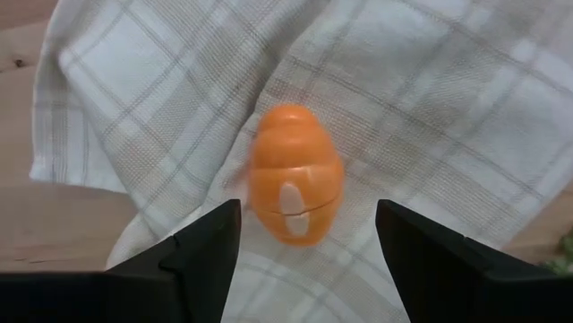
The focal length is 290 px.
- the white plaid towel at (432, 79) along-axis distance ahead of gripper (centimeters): 3.3
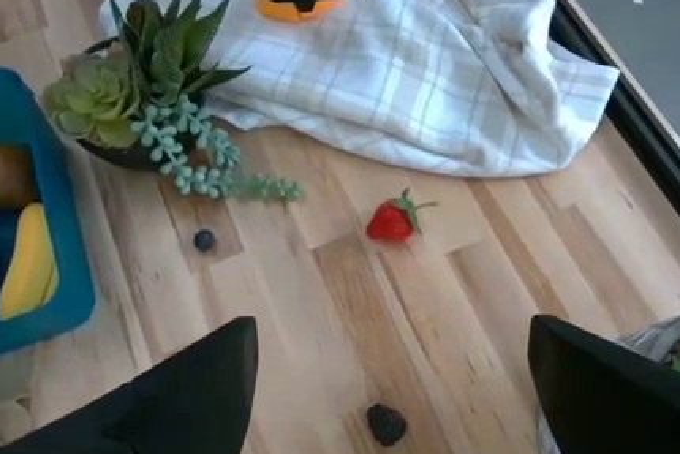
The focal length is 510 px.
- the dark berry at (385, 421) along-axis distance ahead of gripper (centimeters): 17.6
